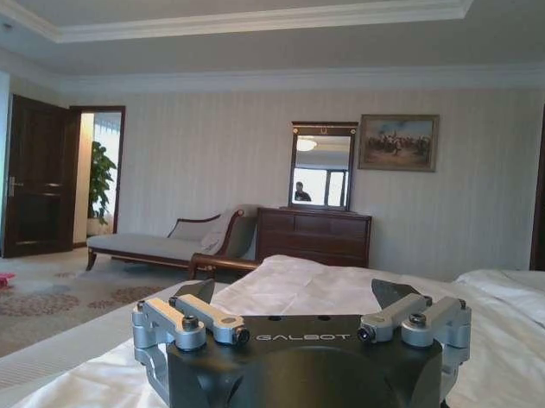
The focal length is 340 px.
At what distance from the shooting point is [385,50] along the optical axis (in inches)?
126.80

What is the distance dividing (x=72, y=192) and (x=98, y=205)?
1.810 feet

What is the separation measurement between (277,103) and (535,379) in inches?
142.63

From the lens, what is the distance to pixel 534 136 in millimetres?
3303

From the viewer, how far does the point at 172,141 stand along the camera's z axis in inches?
169.13

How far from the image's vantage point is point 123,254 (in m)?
3.660

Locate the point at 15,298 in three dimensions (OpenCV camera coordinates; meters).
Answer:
(-2.055, 0.759, 2.702)

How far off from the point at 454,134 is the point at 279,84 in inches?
77.76

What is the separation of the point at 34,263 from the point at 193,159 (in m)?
2.179

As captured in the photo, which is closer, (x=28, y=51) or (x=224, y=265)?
(x=224, y=265)

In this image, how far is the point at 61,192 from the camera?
4644mm

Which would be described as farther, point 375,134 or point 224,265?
point 375,134

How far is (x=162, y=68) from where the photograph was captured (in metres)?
4.110

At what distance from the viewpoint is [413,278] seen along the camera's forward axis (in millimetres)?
1711

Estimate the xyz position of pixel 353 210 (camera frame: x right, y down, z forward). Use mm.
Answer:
(888, 74, 3732)

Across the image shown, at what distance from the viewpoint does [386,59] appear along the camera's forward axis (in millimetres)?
3428

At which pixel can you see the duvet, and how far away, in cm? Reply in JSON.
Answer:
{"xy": [290, 285], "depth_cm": 129.1}

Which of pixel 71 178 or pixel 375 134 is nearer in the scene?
pixel 375 134
